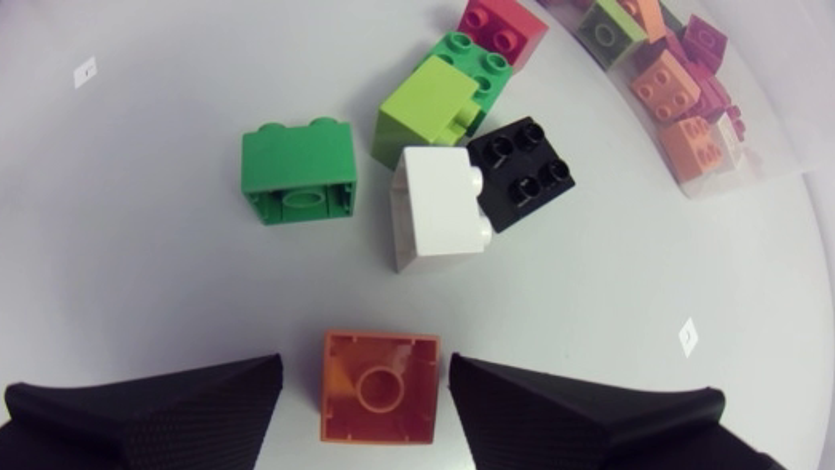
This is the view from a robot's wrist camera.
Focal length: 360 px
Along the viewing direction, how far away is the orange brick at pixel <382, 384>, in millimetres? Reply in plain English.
Its depth is about 100 mm.

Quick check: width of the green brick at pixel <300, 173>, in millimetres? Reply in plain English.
31 mm

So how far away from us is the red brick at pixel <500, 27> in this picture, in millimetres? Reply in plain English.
118 mm.

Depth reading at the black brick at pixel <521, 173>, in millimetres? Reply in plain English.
About 116 mm.

